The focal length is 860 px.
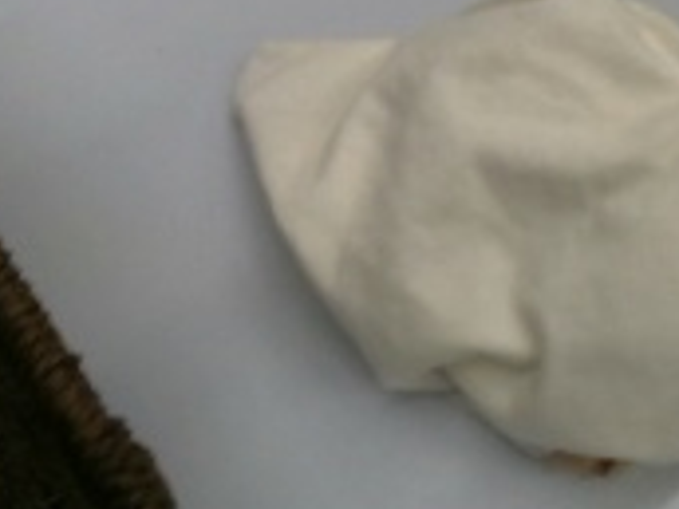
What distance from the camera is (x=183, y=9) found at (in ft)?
1.106

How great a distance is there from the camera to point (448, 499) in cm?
23.9

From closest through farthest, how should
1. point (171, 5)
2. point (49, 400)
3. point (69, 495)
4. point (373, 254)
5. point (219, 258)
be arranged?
point (49, 400), point (69, 495), point (373, 254), point (219, 258), point (171, 5)

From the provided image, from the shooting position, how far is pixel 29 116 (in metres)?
0.301

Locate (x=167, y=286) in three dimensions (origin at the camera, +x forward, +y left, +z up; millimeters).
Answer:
(268, 55, -10)

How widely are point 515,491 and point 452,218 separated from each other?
0.077 m

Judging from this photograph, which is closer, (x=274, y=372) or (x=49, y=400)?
(x=49, y=400)

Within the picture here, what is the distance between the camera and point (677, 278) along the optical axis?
0.745 feet

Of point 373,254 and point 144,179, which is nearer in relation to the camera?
point 373,254

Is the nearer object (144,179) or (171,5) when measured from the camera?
(144,179)

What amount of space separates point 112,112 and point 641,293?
0.188m

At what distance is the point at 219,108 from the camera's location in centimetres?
31.0

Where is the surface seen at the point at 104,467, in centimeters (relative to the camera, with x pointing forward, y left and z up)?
(12.2, 3.4, -3.1)

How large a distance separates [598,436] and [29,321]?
16.3 cm

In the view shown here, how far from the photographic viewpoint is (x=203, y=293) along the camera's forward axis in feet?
0.877

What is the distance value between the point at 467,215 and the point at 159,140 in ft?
0.393

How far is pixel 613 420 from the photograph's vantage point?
0.776ft

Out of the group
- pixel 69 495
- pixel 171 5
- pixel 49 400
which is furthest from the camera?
pixel 171 5

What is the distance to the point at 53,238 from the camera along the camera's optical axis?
27.3cm

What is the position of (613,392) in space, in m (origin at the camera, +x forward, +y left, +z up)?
(0.234, -0.072, -0.037)

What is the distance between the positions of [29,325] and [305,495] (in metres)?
0.123

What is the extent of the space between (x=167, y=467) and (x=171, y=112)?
133mm

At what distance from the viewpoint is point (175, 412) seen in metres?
0.245
